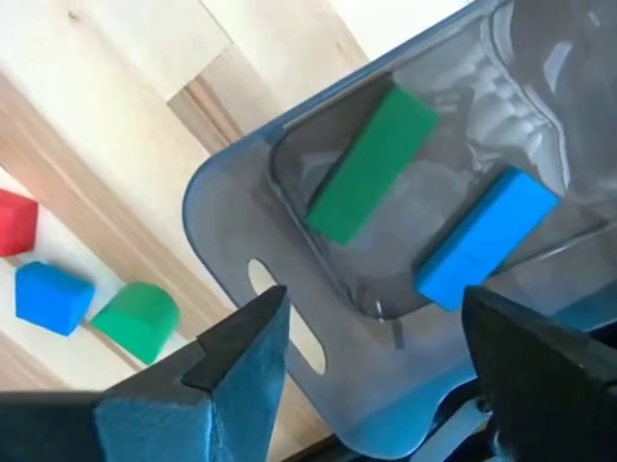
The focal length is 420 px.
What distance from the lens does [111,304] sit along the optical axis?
22.3cm

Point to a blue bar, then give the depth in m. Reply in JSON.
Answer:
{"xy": [483, 238], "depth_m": 0.192}

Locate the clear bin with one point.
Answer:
(233, 193)

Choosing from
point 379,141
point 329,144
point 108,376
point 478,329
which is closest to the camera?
point 478,329

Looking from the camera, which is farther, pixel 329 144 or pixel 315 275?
pixel 315 275

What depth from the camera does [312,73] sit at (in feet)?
0.62

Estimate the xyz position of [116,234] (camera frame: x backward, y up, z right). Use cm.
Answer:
(-23.0, -0.2, -10.2)

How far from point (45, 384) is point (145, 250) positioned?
12.6 cm

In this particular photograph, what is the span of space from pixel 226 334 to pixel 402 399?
5.98 inches

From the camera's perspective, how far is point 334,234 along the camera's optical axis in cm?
20.5

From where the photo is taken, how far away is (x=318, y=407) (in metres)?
0.16

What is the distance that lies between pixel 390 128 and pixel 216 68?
0.08 meters

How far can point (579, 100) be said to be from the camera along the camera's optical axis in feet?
0.59

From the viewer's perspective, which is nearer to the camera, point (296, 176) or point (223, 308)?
point (296, 176)

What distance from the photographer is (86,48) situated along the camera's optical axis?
195 mm

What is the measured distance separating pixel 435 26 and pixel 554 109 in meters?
0.07

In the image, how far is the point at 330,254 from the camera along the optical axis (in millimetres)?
222

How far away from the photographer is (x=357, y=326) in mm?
235

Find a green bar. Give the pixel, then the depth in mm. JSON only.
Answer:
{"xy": [366, 162], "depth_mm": 183}

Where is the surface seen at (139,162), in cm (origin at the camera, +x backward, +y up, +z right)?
(-21.3, 3.4, -8.3)
